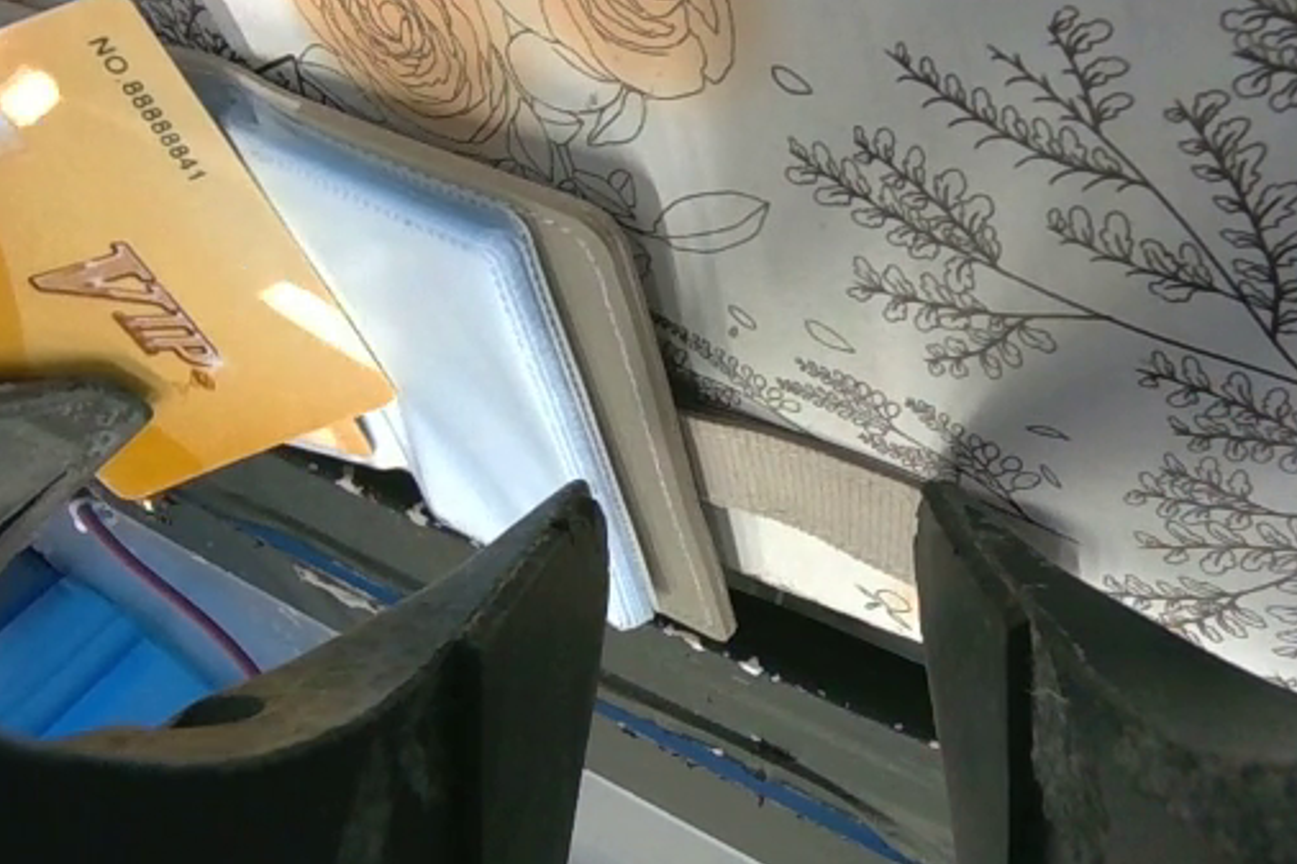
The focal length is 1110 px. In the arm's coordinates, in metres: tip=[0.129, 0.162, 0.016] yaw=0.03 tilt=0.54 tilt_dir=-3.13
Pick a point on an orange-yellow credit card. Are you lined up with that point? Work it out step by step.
Orange-yellow credit card: at (19, 178)
Going straight down, the gripper lands at: (811, 430)
Gap right in the picture ≈ -0.113 m
Gap up in the picture ≈ 0.023 m
Picture right, in the arm's axes = (cos(yaw), sin(yaw)) = (cos(0.03), sin(0.03)) = (1.000, 0.030)
Picture up, in the arm's axes = (-sin(yaw), cos(yaw)) = (-0.030, 1.000)
Move = gap right × picture right + gap up × picture up = -0.113 × (1.000, 0.030) + 0.023 × (-0.030, 1.000) = (-0.114, 0.020) m
Goal = tip + move = (0.129, 0.162) + (-0.114, 0.020) = (0.015, 0.182) m
Length of the move = √((-0.114)² + 0.020²) = 0.116 m
Lined up (within 0.02 m)? 0.116 ≥ 0.02, so no
